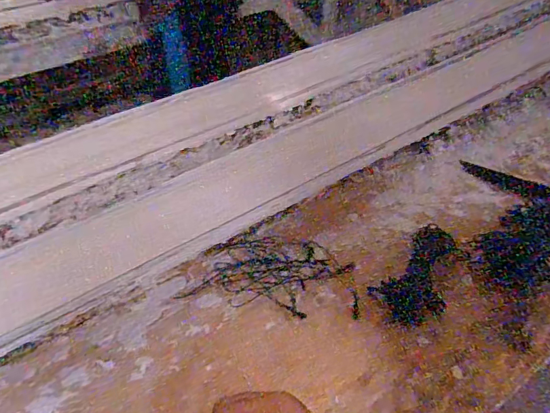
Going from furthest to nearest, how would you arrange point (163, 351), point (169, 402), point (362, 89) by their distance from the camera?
1. point (362, 89)
2. point (163, 351)
3. point (169, 402)

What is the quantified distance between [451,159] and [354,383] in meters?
0.392

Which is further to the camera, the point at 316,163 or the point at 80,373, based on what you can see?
the point at 316,163

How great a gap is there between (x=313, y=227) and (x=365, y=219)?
0.074 meters

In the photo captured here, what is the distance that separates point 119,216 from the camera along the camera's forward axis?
0.544m

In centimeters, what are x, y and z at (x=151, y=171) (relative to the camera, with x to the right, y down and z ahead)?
(-17.9, -5.1, 57.9)

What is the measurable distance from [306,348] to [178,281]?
0.553ft

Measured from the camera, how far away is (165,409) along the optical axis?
0.367m

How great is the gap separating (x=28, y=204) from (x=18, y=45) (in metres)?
0.980

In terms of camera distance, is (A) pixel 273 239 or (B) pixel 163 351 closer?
(B) pixel 163 351

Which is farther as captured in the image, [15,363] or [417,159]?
[417,159]

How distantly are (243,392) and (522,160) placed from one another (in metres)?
0.535

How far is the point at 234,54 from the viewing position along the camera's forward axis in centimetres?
116.2

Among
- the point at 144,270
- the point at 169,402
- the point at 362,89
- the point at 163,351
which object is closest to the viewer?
the point at 169,402

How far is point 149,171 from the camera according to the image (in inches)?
22.71

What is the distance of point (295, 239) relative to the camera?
503 millimetres

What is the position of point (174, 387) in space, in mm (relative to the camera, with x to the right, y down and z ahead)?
(-96, 174, 383)

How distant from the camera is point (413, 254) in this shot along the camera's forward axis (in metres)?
0.473

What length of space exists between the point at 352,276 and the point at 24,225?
42.2 centimetres

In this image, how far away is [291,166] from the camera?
1.967 feet

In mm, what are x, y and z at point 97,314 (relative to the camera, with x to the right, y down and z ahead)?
(-194, 117, 435)

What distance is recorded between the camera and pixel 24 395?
0.384m

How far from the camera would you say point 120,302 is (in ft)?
1.469
